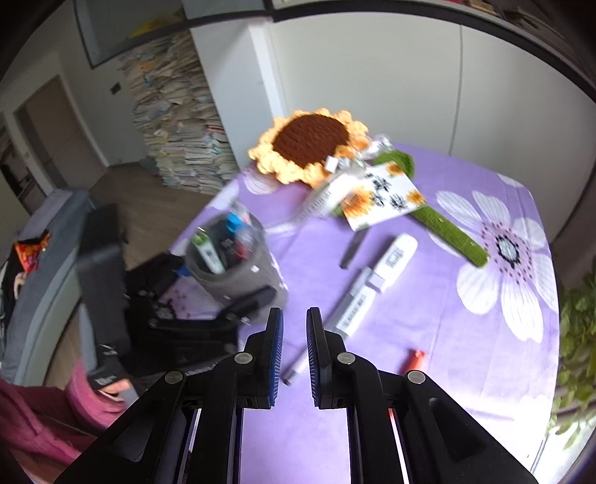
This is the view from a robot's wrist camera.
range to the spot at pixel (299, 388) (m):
0.188
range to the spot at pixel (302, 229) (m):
0.303
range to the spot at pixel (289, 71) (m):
0.532
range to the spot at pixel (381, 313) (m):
0.218
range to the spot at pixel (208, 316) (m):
0.246
